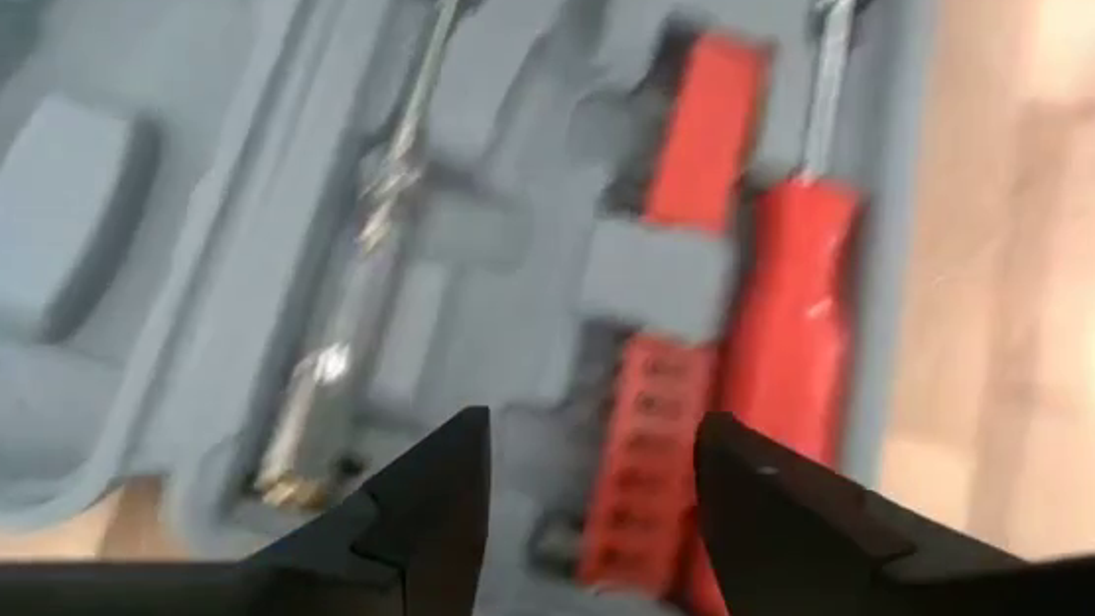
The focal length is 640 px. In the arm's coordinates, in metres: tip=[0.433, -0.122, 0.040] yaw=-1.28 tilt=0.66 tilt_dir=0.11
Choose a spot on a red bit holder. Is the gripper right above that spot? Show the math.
Red bit holder: pixel (644, 443)
Going straight down, the gripper lands at: (576, 455)
Error right in the image ≈ 0.013 m
Error up in the image ≈ 0.002 m
Image right, in the arm's axes = (cos(yaw), sin(yaw)) = (cos(-1.28), sin(-1.28)) = (0.287, -0.958)
Image up, in the arm's axes = (-sin(yaw), cos(yaw)) = (0.958, 0.287)
Move = error right * image right + error up * image up = 0.013 * (0.287, -0.958) + 0.002 * (0.958, 0.287) = (0.006, -0.012) m
New position = tip + move = (0.433, -0.122) + (0.006, -0.012) = (0.439, -0.134) m
Distance to move = sqrt(0.006^2 + (-0.012)^2) = 0.013 m
Lined up (within 0.02 m)? 0.013 < 0.02, so yes
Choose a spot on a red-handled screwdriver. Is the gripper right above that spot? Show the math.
Red-handled screwdriver: pixel (802, 266)
Going straight down, the gripper lands at: (576, 455)
Error right in the image ≈ 0.046 m
Error up in the image ≈ 0.037 m
Image right, in the arm's axes = (cos(yaw), sin(yaw)) = (cos(-1.28), sin(-1.28)) = (0.287, -0.958)
Image up, in the arm's axes = (-sin(yaw), cos(yaw)) = (0.958, 0.287)
Move = error right * image right + error up * image up = 0.046 * (0.287, -0.958) + 0.037 * (0.958, 0.287) = (0.049, -0.033) m
New position = tip + move = (0.433, -0.122) + (0.049, -0.033) = (0.482, -0.155) m
Distance to move = sqrt(0.049^2 + (-0.033)^2) = 0.059 m
Lined up (within 0.02 m)? 0.059 >= 0.02, so no
